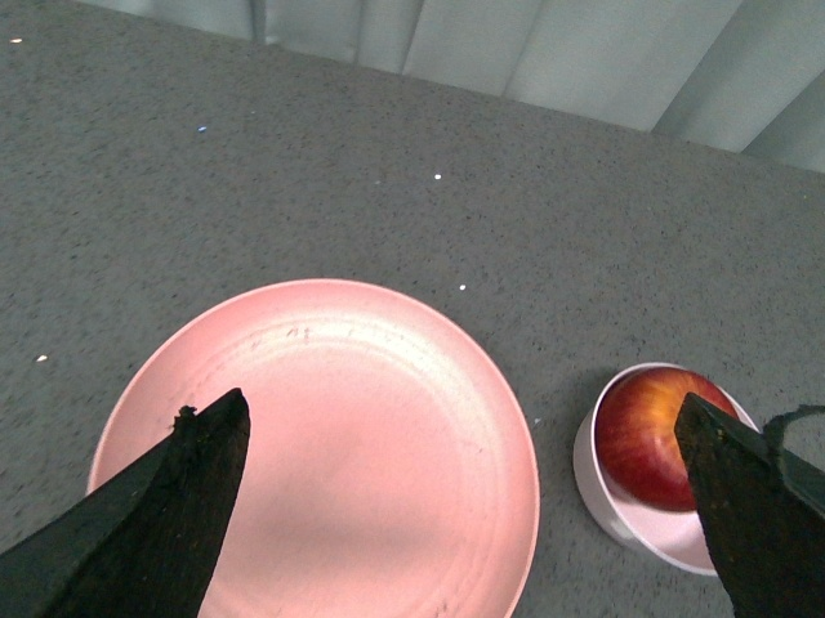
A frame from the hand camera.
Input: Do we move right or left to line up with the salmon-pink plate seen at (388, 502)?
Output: Going by the photo, left.
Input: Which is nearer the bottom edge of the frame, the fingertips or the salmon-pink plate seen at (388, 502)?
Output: The salmon-pink plate seen at (388, 502) is closer to the bottom edge than the fingertips.
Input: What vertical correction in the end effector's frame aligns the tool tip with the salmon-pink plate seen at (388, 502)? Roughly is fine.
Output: Shift 16 cm down.
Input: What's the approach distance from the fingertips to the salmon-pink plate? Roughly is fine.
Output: 11 cm ahead.
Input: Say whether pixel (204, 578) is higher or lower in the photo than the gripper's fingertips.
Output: Pixel (204, 578) is lower in the photo.
